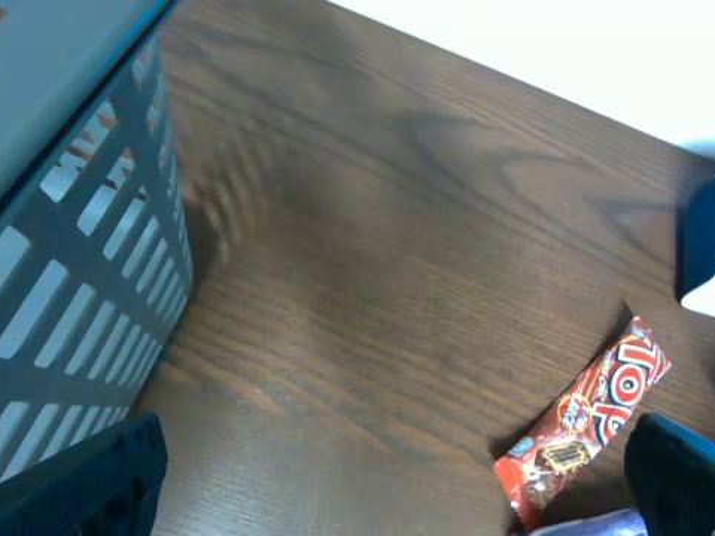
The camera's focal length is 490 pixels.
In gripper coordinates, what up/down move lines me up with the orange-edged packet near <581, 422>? 17.7cm down.
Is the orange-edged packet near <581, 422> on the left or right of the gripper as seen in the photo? right
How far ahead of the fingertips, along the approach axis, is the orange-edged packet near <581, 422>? 19.1cm.
